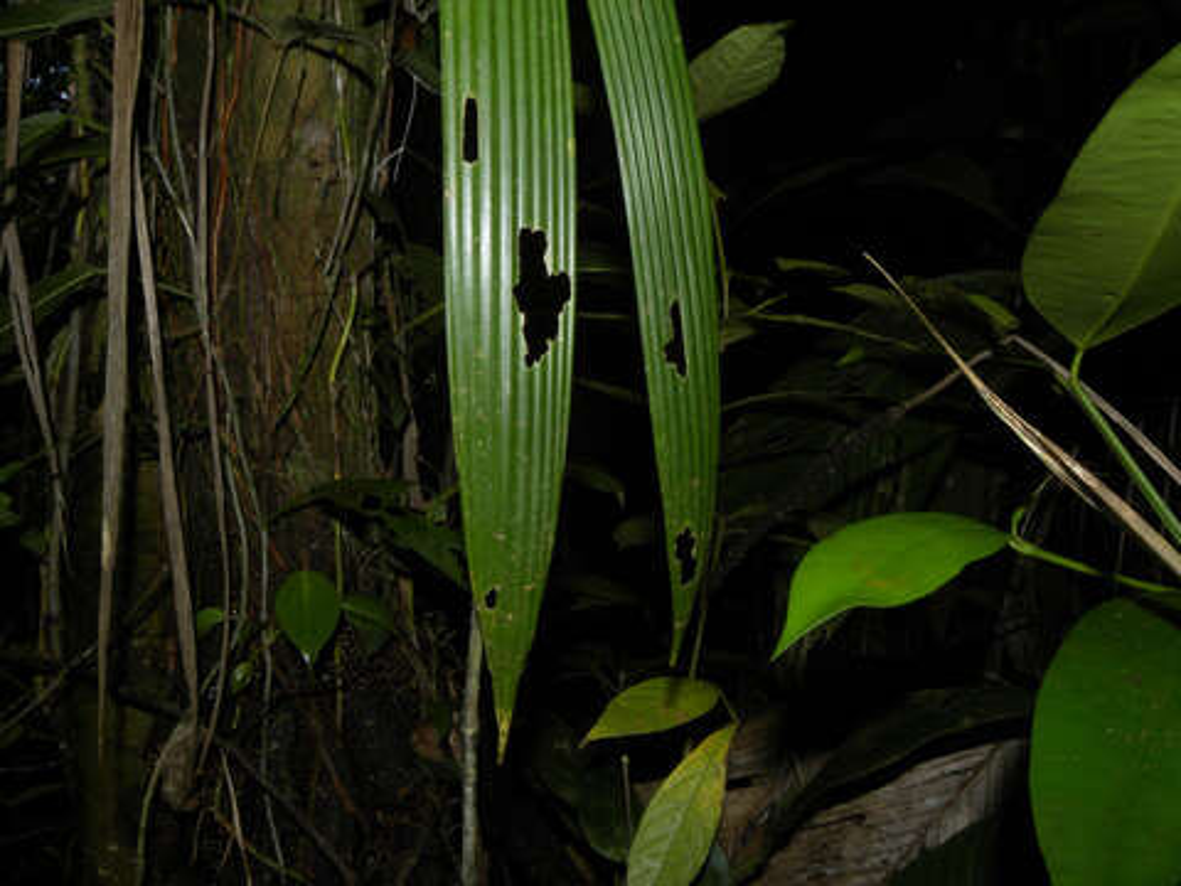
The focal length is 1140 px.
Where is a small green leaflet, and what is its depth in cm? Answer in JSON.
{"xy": [882, 567], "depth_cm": 45.4}
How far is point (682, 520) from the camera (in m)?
0.47
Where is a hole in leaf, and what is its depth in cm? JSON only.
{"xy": [537, 294], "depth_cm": 43.2}
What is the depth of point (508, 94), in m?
0.43
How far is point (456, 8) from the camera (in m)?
0.42
